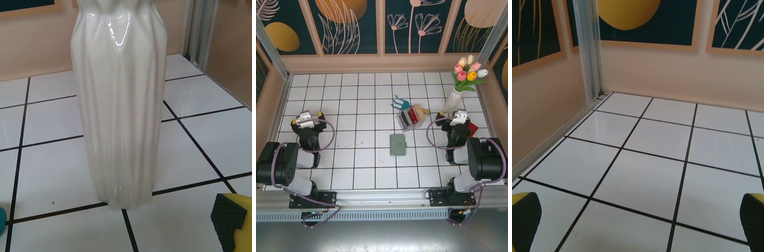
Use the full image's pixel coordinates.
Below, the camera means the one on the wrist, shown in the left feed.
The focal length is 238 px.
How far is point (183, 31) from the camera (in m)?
0.484
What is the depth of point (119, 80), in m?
0.134
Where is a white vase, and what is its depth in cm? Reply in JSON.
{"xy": [118, 94], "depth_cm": 13.9}
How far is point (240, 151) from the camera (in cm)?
24.9
